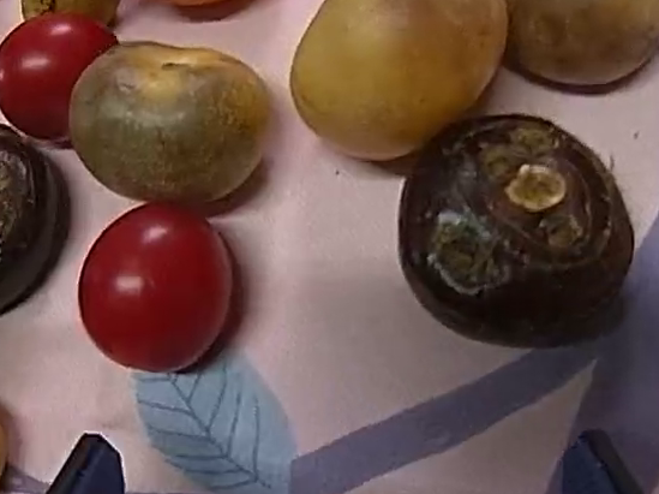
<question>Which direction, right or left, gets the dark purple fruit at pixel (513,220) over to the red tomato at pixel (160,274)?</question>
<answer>Left</answer>
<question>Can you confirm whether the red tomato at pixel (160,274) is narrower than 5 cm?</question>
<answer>Yes</answer>
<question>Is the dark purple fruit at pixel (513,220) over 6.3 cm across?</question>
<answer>No</answer>
